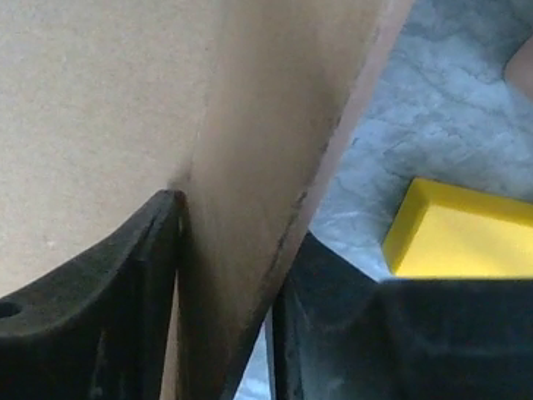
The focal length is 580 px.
In the frame, the box at (57, 5) relative to the small yellow block at (451, 232) is on the left.
the on-screen vertical direction for getting the small yellow block at (451, 232) to the box at (57, 5) is up
